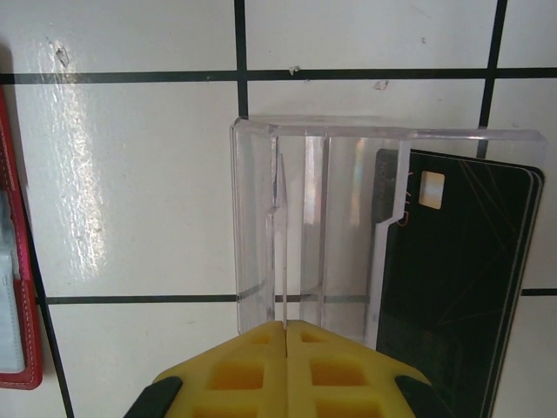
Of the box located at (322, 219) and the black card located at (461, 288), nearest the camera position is the black card.
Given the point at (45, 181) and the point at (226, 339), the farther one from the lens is the point at (226, 339).
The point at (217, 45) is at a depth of 13.3 cm.
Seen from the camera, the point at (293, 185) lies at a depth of 14.6 cm.
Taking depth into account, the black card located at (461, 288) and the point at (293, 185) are 7.4 cm apart.
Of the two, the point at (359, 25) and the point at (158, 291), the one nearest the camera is the point at (359, 25).
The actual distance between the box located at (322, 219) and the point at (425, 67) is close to 7.4 cm.
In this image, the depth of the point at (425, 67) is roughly 13.6 cm.
